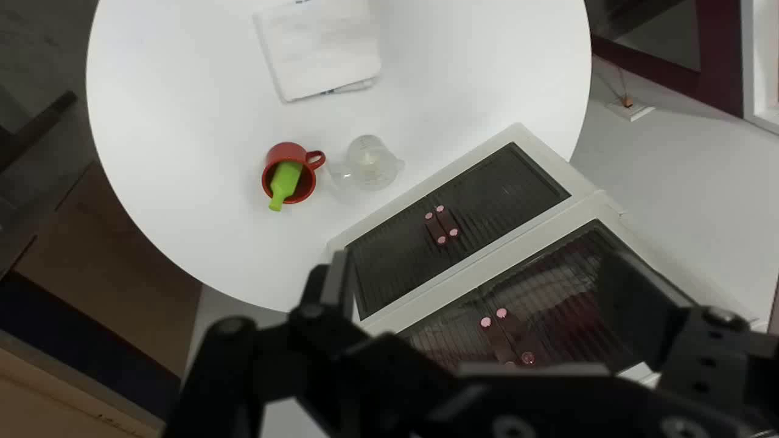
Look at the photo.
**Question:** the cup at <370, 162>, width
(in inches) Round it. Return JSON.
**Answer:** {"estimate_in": 5}

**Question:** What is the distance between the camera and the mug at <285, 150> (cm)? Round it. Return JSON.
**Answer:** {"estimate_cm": 80}

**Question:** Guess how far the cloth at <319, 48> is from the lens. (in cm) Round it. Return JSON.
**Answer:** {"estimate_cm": 73}

